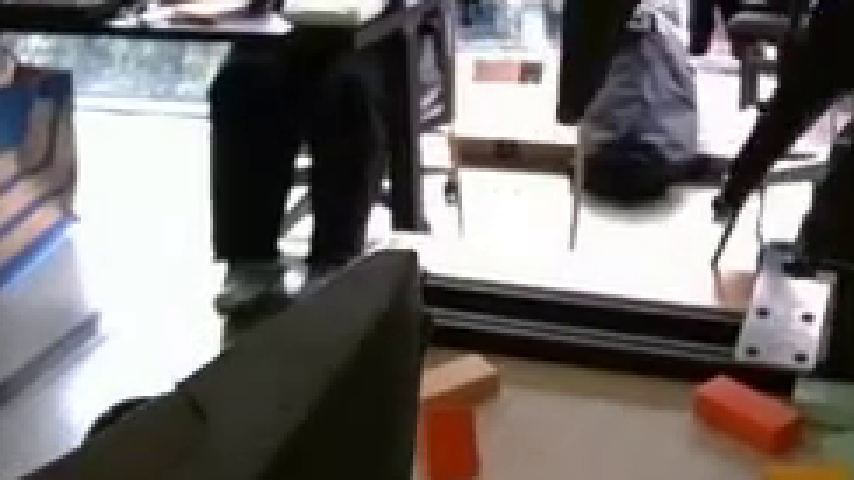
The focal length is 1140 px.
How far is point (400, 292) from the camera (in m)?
0.10
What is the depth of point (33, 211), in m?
3.07
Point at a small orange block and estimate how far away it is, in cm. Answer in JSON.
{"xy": [736, 411], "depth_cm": 66.6}
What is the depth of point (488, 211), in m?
3.21
